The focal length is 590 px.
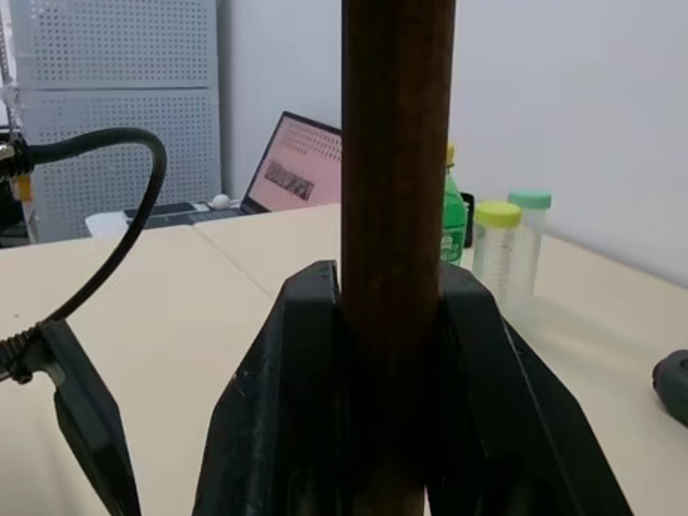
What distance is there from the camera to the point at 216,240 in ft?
2.27

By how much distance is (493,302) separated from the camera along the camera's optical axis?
7.7 cm

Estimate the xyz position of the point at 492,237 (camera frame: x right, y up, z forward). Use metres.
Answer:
(0.120, 0.017, 0.488)

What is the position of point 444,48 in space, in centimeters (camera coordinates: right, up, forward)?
(1.1, 2.4, 6.7)

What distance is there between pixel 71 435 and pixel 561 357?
38.4 centimetres

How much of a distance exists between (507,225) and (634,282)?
21.3 cm

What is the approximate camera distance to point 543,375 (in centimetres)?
6.8

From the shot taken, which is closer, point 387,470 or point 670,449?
point 387,470

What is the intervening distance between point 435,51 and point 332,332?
35 millimetres

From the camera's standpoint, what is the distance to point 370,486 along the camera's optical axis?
0.08 metres

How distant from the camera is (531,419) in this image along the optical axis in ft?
0.21

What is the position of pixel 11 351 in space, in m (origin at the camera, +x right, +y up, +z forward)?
(-0.121, -0.034, 0.208)

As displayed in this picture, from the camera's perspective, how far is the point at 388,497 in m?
0.08

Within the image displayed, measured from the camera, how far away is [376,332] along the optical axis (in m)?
0.07

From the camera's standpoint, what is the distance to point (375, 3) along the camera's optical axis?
6.4 cm

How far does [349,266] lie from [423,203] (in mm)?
12

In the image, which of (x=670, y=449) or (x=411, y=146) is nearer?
(x=411, y=146)

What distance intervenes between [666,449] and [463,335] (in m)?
0.37

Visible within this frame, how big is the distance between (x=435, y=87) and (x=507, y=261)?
0.45m

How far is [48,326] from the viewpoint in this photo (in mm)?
208
